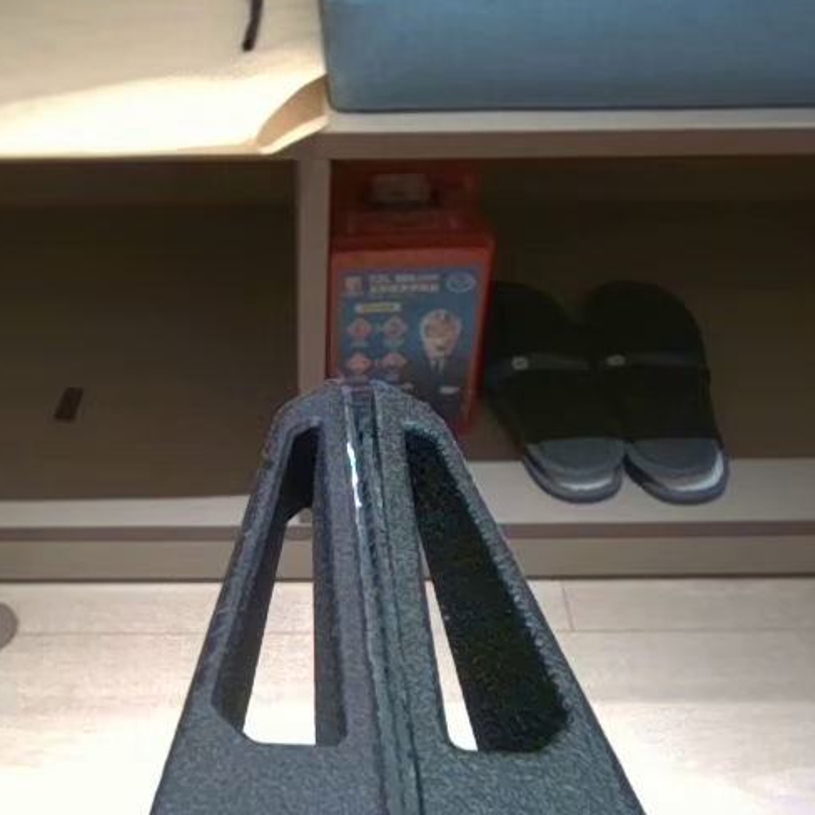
(1) Would you mind estimating how wide the slipper at (535, 373) is? (in mm)
Solution: 95 mm, roughly.
